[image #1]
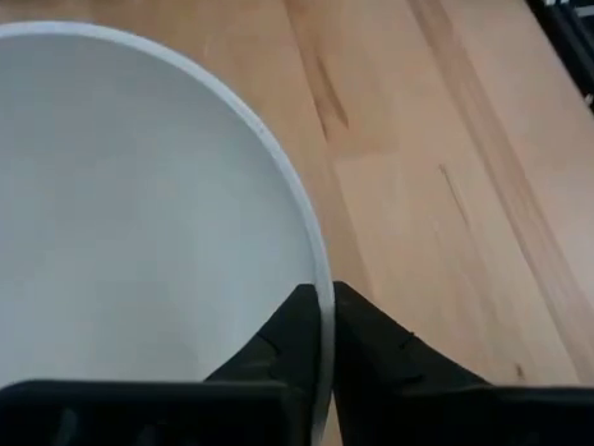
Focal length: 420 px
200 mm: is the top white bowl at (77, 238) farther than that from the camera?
No
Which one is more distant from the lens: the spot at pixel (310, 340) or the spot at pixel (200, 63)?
The spot at pixel (200, 63), I'd say.
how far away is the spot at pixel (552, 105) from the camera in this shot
289 mm.
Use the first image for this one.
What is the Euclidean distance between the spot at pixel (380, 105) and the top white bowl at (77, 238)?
Estimated: 213 mm.
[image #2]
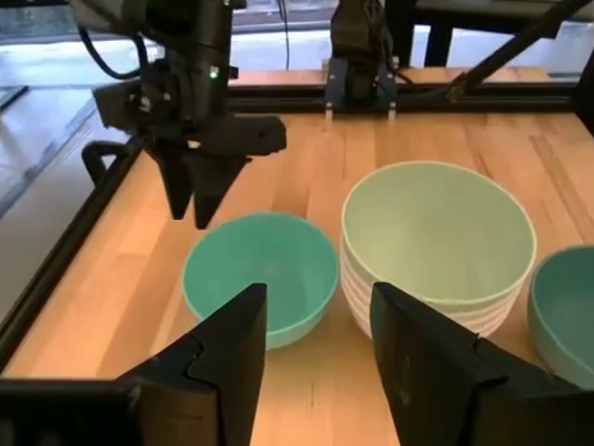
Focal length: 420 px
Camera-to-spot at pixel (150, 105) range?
Roughly 319 mm from the viewpoint.
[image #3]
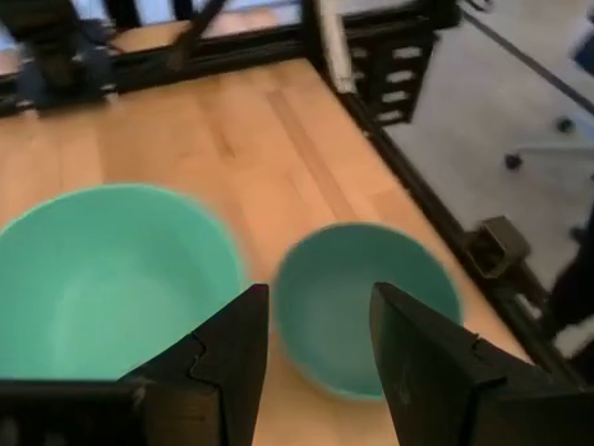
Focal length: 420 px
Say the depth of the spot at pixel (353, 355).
I'd estimate 354 mm.
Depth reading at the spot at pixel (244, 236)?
Somewhere near 441 mm.
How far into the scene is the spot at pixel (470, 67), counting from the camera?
I'd say 2093 mm.
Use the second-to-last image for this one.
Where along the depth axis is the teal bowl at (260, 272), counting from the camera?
It's 436 mm away.
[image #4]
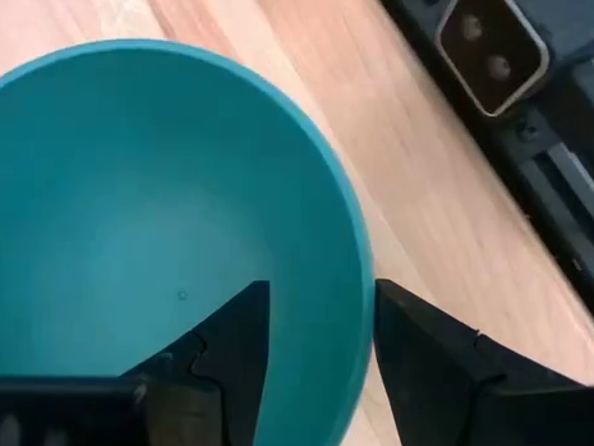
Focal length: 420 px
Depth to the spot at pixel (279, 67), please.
I'd say 197 mm.
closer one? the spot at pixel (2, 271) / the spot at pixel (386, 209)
I'd say the spot at pixel (2, 271).
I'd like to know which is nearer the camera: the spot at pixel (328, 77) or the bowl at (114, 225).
Looks like the bowl at (114, 225).
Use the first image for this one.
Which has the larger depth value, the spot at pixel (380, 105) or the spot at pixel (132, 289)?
Looks like the spot at pixel (380, 105).
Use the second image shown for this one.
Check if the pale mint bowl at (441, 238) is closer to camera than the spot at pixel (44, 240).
Yes
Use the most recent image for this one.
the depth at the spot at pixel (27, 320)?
The spot at pixel (27, 320) sits about 151 mm away.
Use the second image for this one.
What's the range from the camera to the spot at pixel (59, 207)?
That's 1965 mm.
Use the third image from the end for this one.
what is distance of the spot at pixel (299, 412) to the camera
Maybe 373 mm.
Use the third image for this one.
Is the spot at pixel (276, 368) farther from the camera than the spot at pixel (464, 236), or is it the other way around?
The spot at pixel (464, 236) sits farther back.
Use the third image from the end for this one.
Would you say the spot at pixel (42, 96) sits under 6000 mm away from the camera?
Yes
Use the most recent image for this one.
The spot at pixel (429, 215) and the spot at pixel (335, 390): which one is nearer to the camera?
The spot at pixel (335, 390) is closest.
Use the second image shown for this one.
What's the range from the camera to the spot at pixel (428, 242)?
The depth is 414 mm.
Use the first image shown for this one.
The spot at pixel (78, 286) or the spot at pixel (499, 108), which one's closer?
The spot at pixel (78, 286) sits closer.
